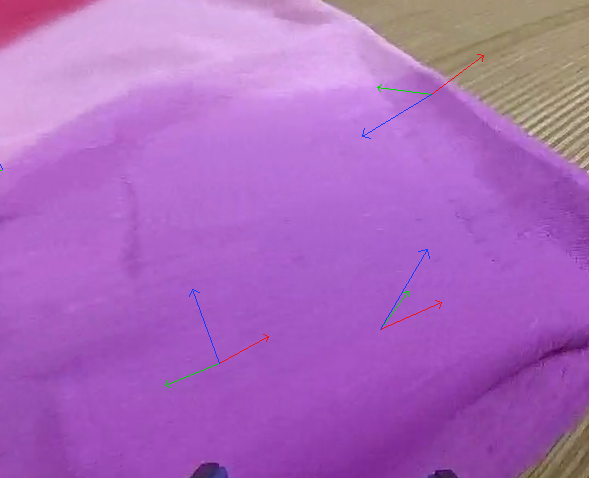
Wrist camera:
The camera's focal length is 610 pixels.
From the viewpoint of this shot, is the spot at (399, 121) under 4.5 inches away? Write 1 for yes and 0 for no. 0
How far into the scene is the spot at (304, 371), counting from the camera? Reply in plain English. The depth is 7.4 inches.
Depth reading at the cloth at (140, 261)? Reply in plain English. It's 8.6 inches away.
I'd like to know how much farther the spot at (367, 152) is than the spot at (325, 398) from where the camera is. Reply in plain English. Something like 3.1 inches.
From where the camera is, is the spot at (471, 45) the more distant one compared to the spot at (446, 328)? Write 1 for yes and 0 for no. 1
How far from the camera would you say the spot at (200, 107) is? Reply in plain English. The camera is 11.1 inches from the spot at (200, 107).
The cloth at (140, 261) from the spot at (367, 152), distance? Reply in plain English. Roughly 4.2 inches.
